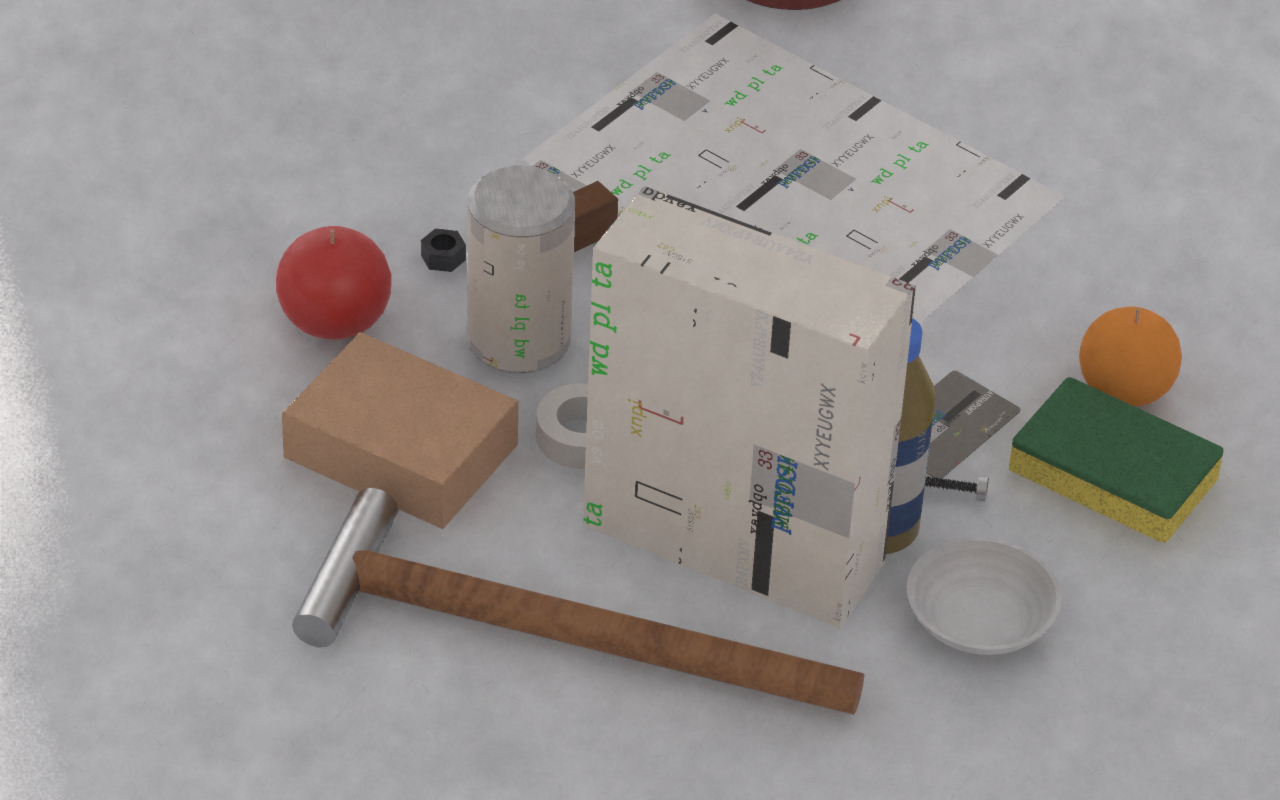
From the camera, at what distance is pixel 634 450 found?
2.323 m

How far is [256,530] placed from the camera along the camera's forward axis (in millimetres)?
2376

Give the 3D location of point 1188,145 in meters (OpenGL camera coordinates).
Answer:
(0.371, 0.172, -2.670)

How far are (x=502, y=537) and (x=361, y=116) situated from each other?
407mm

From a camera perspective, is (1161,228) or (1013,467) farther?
(1161,228)

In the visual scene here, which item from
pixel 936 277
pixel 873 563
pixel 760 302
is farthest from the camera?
pixel 936 277

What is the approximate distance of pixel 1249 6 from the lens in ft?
9.131

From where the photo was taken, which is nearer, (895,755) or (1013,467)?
(895,755)

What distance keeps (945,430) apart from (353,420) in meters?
0.370

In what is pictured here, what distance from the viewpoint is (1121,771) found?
2.261 meters

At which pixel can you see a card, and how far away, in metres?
(963, 421), 2.465 metres

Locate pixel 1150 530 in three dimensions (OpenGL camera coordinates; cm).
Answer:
(30.9, -7.9, -239.2)

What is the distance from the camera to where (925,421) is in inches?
91.19

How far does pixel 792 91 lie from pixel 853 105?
0.142 ft

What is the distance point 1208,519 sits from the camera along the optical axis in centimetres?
241.1

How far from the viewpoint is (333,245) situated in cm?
246.4

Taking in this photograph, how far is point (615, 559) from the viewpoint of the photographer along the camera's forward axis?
236.9cm

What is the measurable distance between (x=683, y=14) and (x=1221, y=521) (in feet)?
1.916
